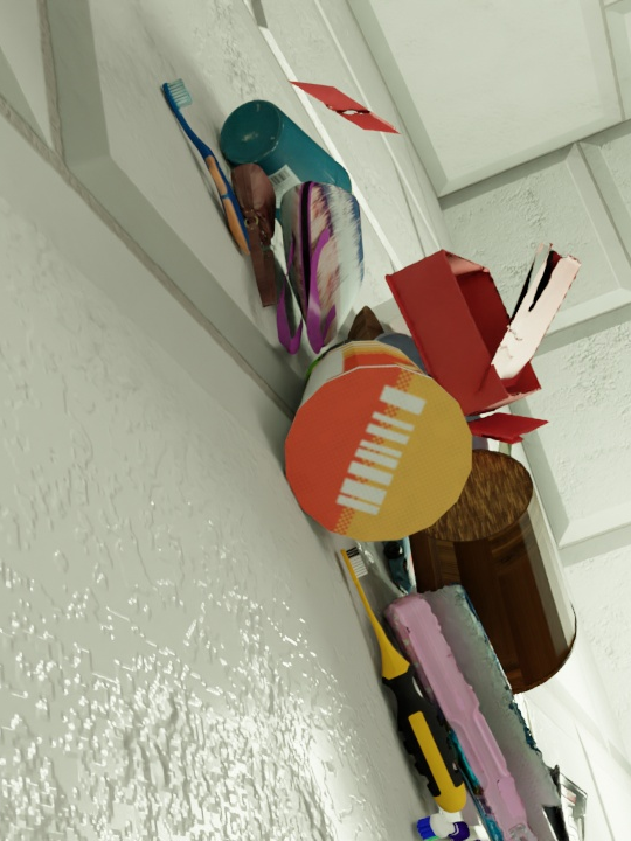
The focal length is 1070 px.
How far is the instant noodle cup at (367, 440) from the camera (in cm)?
76.5
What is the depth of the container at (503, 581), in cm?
86.2
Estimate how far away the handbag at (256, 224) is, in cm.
83.9
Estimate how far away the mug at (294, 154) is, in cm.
91.7
